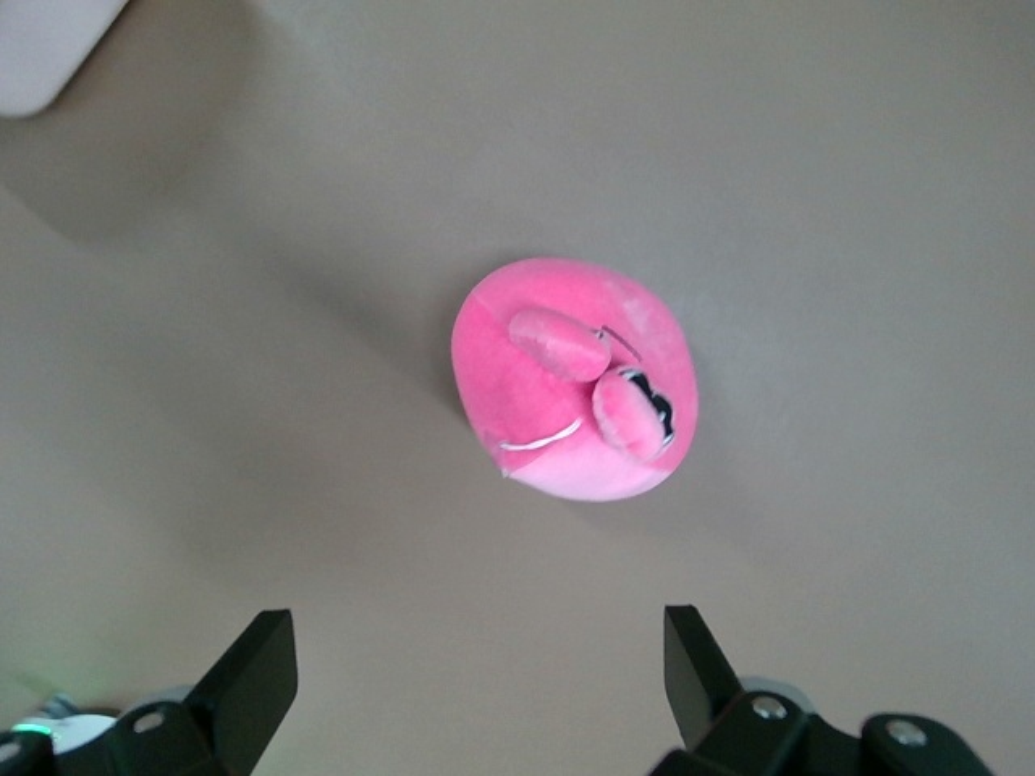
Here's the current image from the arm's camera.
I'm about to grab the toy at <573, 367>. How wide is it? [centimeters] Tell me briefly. About 16.7 centimetres.
